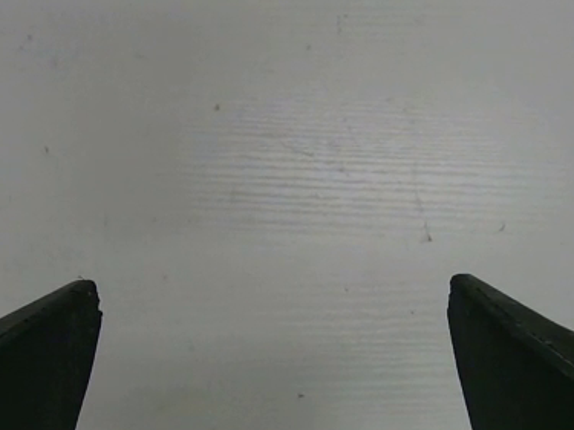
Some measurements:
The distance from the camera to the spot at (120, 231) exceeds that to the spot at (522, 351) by 199 millimetres.
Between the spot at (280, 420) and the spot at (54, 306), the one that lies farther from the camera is the spot at (280, 420).
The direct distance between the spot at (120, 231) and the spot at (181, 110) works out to 67 millimetres.
